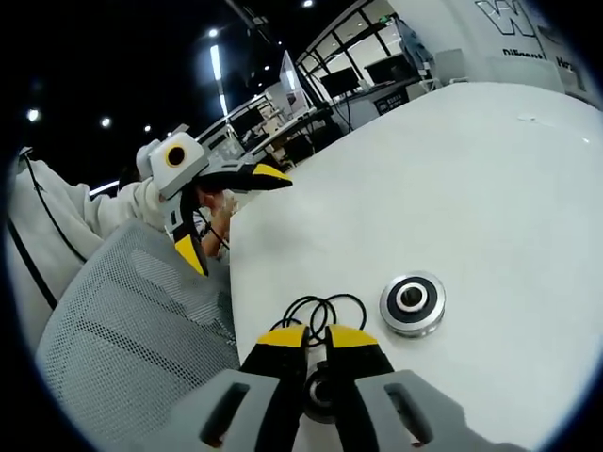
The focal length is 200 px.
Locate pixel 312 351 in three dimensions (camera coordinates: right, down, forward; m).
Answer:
(0.003, 0.089, 0.128)

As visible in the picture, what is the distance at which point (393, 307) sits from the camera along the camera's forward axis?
0.349 feet

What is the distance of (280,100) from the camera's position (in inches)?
164.54

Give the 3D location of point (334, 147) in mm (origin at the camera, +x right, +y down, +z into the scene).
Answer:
(72, -232, 511)

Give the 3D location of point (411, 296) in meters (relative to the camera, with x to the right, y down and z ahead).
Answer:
(0.062, 0.039, 0.104)

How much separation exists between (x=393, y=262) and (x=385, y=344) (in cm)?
6.9

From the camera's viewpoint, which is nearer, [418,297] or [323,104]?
[418,297]

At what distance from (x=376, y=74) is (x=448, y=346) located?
3.294 meters

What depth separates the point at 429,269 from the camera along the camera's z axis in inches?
5.02

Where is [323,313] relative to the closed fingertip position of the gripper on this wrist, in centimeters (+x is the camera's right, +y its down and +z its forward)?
(0.8, 0.4, 2.7)

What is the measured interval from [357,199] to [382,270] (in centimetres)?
12.5

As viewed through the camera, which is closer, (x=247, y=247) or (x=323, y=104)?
(x=247, y=247)

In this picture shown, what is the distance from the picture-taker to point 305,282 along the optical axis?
189mm

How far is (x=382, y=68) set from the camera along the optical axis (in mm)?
1963

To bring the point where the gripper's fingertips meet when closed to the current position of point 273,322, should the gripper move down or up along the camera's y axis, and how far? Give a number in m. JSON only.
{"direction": "down", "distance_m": 0.023}

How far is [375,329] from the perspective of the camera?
119 millimetres

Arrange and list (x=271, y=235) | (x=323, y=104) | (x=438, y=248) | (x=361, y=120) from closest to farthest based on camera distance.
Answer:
1. (x=438, y=248)
2. (x=271, y=235)
3. (x=323, y=104)
4. (x=361, y=120)

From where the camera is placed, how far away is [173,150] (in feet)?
0.600

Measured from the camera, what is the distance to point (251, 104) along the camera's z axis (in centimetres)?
422.1

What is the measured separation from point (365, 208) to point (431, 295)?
147 mm

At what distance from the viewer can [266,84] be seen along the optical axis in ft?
13.081

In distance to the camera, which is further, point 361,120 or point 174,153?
point 361,120

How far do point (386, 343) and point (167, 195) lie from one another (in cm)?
27.2

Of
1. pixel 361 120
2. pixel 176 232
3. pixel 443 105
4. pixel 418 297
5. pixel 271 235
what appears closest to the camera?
pixel 418 297

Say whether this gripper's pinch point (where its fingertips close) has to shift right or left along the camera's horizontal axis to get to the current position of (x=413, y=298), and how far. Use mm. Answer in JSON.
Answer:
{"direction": "right", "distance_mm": 58}

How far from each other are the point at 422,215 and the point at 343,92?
2.499 m

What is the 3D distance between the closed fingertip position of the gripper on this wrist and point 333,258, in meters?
0.081
